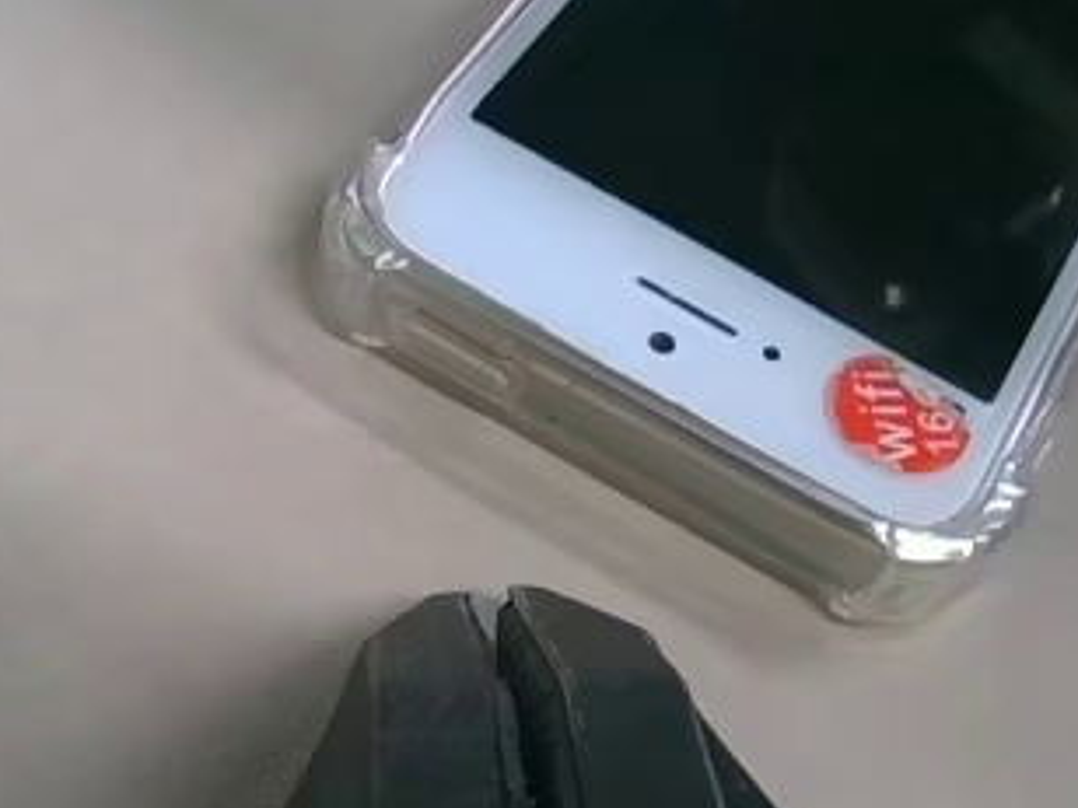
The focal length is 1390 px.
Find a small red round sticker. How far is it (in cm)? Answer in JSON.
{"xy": [894, 410], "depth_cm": 11.0}
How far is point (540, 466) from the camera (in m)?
0.12
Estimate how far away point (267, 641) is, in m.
0.12
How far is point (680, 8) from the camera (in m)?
0.13
